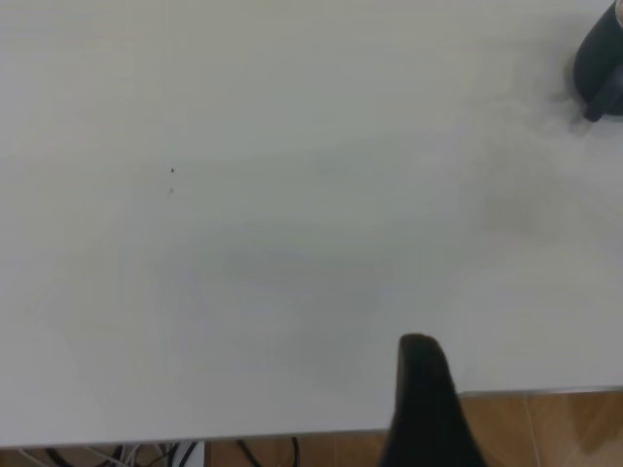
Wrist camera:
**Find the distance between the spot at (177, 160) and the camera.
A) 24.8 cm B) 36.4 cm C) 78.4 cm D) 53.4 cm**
D)

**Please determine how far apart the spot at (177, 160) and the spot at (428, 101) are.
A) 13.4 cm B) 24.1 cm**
B)

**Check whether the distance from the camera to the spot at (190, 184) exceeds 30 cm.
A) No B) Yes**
B)

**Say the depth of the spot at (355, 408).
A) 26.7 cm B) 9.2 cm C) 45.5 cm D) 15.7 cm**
C)

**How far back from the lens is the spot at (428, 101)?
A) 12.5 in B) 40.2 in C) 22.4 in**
C)

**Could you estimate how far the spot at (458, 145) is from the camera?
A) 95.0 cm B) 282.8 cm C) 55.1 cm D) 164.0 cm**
C)

